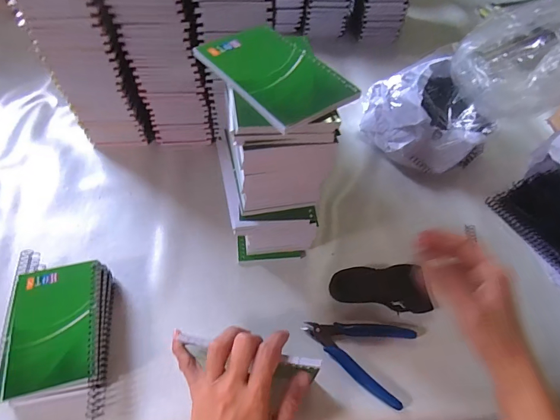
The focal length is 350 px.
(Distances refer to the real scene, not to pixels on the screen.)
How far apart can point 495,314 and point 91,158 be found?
0.559 metres

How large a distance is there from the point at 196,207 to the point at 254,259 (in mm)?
117

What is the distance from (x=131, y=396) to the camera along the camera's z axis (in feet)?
1.149

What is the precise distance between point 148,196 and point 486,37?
501mm

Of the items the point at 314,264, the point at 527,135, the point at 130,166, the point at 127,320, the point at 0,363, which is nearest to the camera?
the point at 0,363

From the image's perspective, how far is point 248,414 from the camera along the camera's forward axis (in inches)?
11.23

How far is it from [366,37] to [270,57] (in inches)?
21.98

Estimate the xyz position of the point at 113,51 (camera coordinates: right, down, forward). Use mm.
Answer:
(-206, -197, 439)

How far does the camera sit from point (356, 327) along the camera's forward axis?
40.4 cm

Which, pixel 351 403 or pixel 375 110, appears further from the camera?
pixel 375 110

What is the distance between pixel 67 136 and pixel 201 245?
316 millimetres

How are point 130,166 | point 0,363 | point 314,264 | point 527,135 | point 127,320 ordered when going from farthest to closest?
point 527,135, point 130,166, point 314,264, point 127,320, point 0,363

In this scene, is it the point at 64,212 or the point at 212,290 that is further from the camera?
the point at 64,212

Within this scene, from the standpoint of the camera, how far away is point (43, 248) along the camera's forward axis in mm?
442

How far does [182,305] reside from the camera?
409mm

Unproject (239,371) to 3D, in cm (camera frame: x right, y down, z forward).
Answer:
(-3.3, 13.5, 29.5)

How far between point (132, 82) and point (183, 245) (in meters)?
0.232

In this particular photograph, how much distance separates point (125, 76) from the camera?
47.0 cm

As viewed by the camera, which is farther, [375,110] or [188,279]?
[375,110]

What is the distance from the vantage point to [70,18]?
396mm

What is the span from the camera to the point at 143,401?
0.349m

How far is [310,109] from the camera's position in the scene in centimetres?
26.8

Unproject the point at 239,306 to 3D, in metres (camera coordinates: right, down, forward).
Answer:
(-0.048, 0.113, 0.414)
